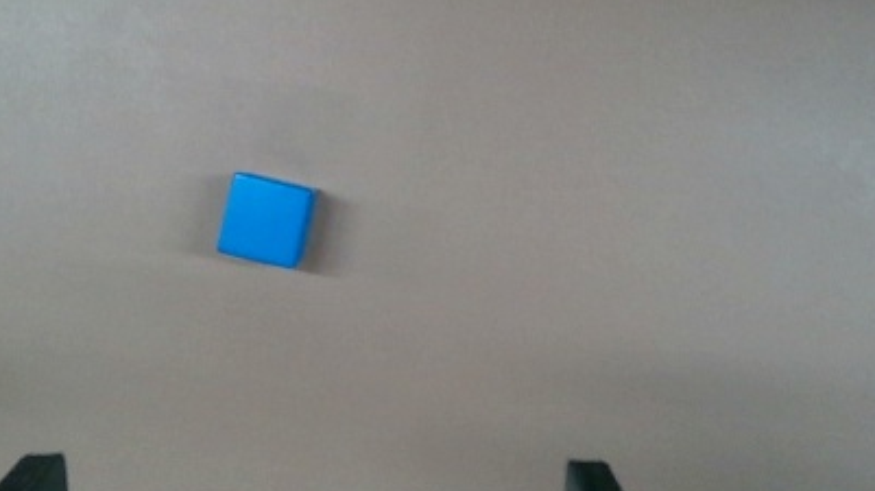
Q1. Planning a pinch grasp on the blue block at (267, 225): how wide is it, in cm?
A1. Roughly 5.1 cm

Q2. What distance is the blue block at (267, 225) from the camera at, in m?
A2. Roughly 0.512 m

